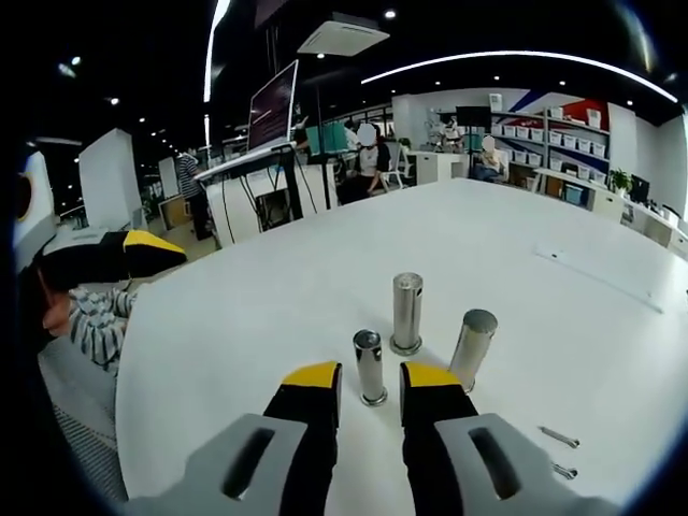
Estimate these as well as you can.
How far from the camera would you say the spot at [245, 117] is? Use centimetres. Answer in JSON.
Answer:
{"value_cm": 403}
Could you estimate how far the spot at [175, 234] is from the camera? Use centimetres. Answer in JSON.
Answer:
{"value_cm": 340}
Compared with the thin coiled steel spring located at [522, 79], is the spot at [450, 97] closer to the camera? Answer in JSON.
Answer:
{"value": null}
